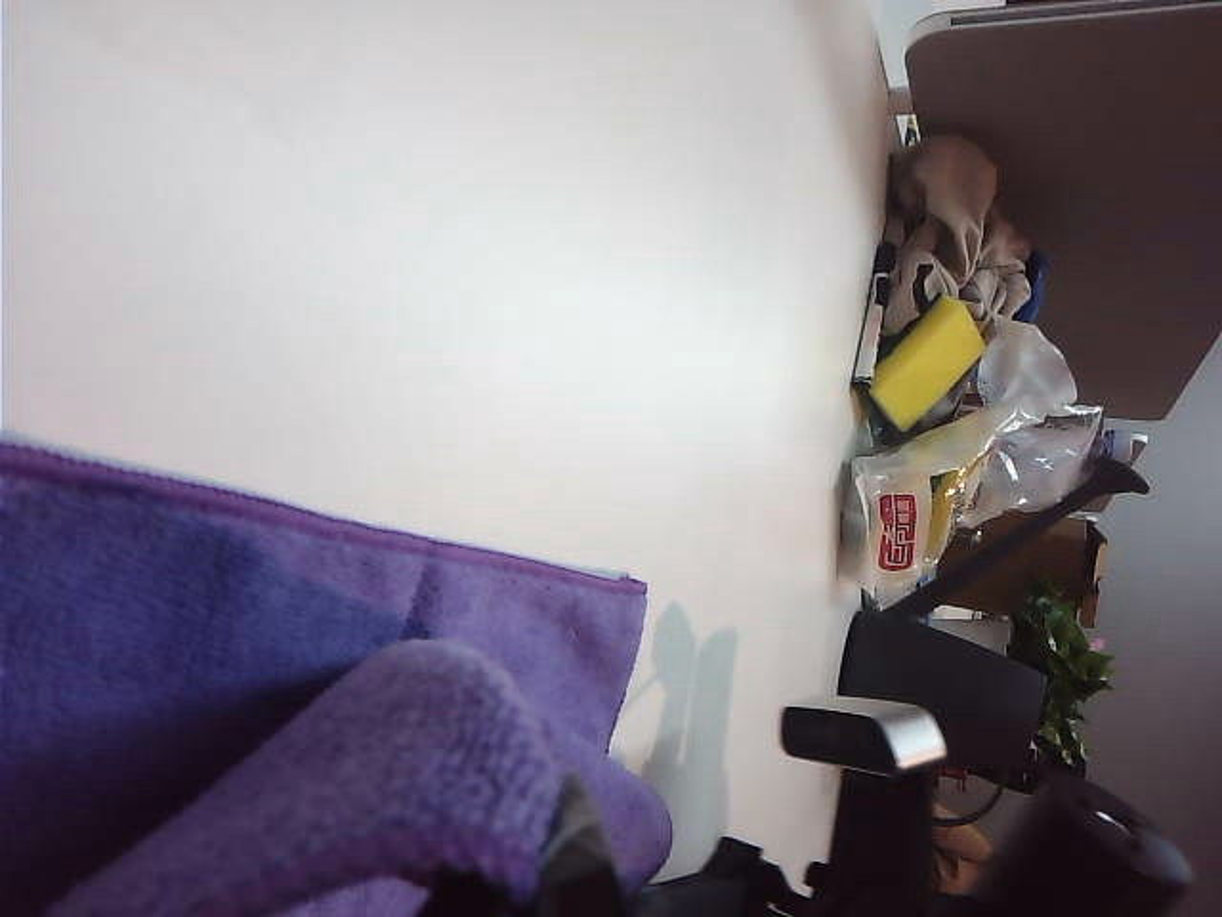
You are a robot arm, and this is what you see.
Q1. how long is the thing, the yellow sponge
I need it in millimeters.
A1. 111

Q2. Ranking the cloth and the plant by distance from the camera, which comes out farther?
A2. plant

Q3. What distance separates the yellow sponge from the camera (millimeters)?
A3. 741

